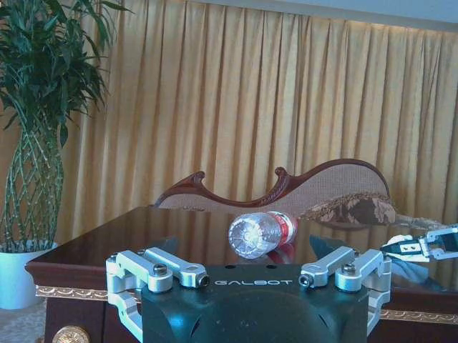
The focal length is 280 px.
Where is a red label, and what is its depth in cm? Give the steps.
Position in the image: (285, 229)
Opposite edges: (279, 212), (288, 241)
Size in the image = sqrt((288 - 279)^2 + (241 - 212)^2) = 30 px
Actual size: about 5.3 cm
Depth = focal length * actual size / size in the image = 280 * 5.3 / 30 = 49.5 cm
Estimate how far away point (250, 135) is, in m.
2.508
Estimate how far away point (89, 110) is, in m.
2.439
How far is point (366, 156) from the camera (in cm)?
258.2
